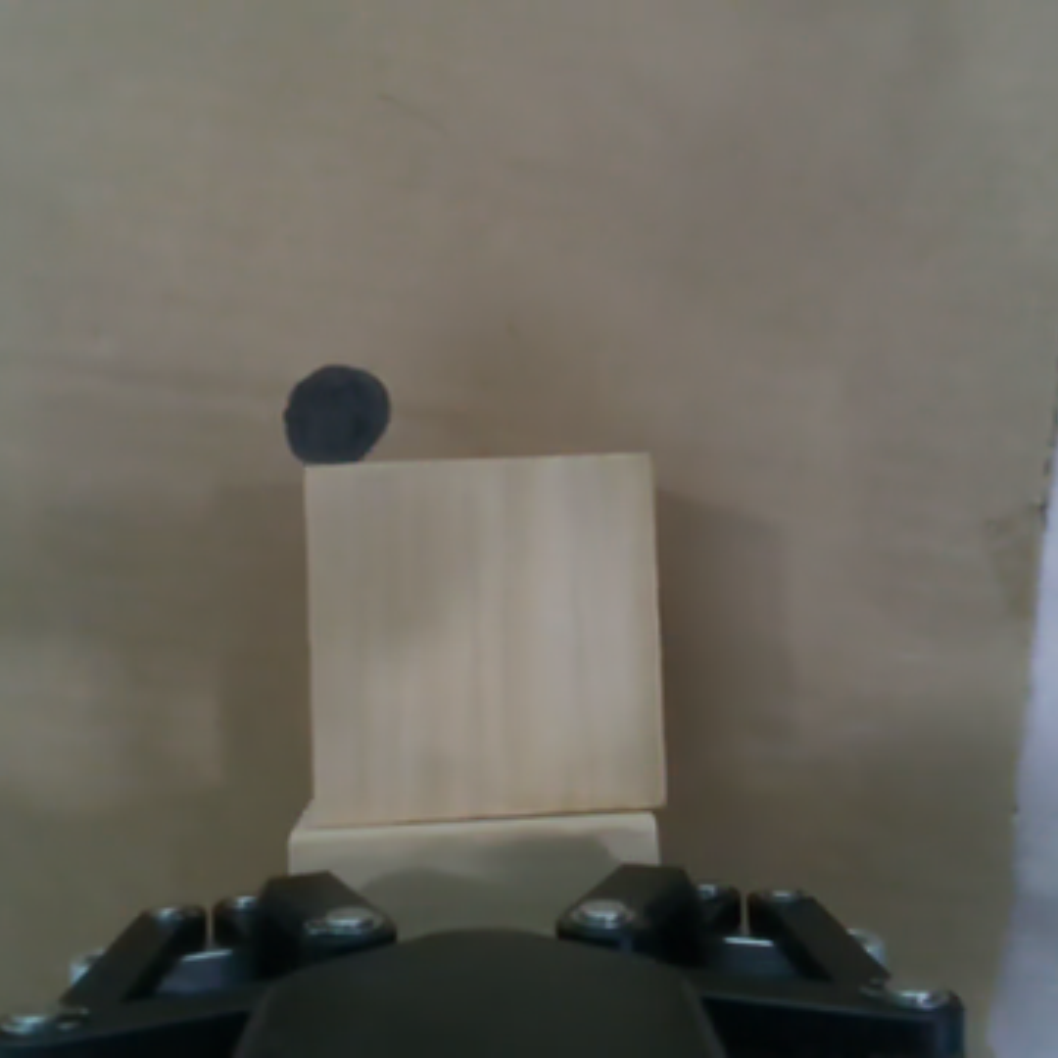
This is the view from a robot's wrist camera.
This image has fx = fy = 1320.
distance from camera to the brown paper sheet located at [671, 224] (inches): 11
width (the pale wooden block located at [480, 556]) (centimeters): 5
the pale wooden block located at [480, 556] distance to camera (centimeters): 19
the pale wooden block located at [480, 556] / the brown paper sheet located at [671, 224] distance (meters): 0.12
